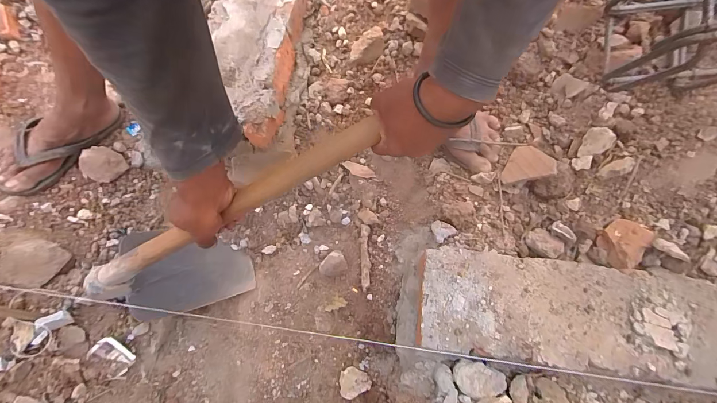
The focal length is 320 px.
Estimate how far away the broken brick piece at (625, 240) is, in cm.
52.9
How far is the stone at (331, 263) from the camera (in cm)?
70.6
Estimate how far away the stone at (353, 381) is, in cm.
61.0
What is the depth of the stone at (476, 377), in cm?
48.5
